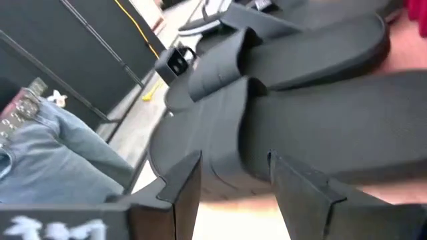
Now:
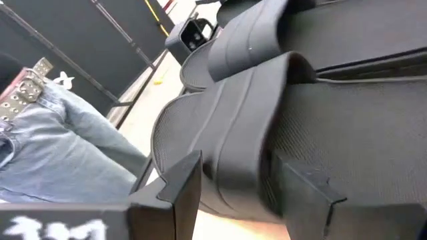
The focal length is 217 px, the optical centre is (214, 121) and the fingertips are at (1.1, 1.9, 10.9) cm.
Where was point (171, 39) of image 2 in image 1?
[159, 63]
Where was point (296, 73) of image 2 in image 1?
[254, 90]
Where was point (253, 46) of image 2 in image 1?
[222, 73]
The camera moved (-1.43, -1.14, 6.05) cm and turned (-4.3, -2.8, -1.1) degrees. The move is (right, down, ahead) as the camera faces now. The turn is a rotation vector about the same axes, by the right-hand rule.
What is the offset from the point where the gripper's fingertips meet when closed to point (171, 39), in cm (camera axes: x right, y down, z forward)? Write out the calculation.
Same point in image 1: (159, 63)
Lens distortion: small
Without the rotation = (159, 63) rotated by (4.3, 2.8, 1.1) degrees = (170, 45)
Shift in y = 45 - 39 = 6 px, too small to triangulate
Depth by eye ~ 28.5 cm
Right of the camera = (x - centre x) * depth / focal length = (171 - 214) * 28.5 / 217 = -5.6 cm
Down from the camera = (y - centre y) * depth / focal length = (39 - 121) * 28.5 / 217 = -10.8 cm
From the fingertips = (right, down, depth) - fingertips = (-5.6, -10.8, 28.5) - (1.1, 1.9, 10.9) = (-6.7, -12.7, 17.6) cm
If I closed now, would that point be between the fingertips? no
